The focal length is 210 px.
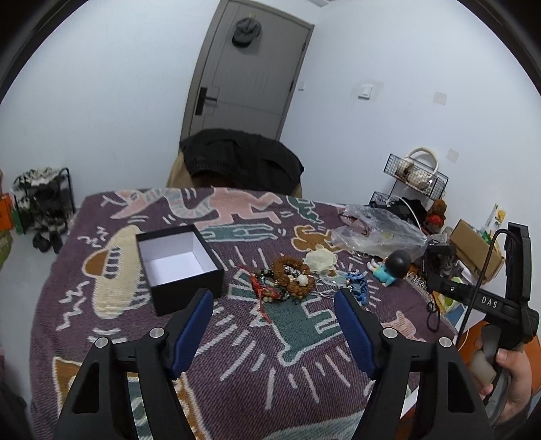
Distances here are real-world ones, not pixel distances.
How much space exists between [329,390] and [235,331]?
152 millimetres

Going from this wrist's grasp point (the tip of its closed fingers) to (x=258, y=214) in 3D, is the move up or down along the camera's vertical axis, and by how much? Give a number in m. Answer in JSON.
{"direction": "up", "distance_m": 0.090}

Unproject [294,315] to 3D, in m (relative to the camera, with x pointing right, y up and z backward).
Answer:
(0.035, -0.124, -0.305)

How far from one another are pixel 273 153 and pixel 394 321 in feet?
2.282

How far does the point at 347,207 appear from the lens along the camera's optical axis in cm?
58.1

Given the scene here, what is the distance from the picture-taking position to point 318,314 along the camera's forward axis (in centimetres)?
31.8

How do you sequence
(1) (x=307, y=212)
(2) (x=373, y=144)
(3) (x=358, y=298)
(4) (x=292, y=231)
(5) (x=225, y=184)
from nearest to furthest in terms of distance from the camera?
(3) (x=358, y=298) < (4) (x=292, y=231) < (1) (x=307, y=212) < (5) (x=225, y=184) < (2) (x=373, y=144)

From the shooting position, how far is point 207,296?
10.4cm

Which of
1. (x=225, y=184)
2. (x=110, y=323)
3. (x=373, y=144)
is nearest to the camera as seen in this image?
(x=110, y=323)

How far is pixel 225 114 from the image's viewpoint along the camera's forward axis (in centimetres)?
147.2

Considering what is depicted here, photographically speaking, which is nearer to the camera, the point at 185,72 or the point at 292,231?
the point at 292,231

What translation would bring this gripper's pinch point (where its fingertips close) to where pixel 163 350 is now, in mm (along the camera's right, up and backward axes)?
(-43, -11, 64)

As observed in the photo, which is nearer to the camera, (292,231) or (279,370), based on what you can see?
(279,370)

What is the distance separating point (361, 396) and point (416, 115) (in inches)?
44.28

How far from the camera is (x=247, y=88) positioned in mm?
1398

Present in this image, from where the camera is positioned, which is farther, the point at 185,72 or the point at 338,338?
the point at 185,72

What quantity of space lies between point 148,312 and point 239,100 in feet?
5.637

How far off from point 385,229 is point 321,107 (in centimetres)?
119.8

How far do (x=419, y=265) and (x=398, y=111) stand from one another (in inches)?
32.66

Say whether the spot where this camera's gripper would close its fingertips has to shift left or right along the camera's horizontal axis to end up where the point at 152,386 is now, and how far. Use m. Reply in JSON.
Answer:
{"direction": "left", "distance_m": 0.039}

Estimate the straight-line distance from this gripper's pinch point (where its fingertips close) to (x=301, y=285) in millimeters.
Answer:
211

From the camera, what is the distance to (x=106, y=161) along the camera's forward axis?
120.1 centimetres

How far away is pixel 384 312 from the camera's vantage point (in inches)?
13.59

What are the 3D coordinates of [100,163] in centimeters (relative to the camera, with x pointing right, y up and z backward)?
(-138.6, 58.3, -118.1)

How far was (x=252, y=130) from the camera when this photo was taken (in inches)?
65.47

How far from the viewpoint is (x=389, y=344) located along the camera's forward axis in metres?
0.065

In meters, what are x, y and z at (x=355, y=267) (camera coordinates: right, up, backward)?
(0.198, -0.075, -0.462)
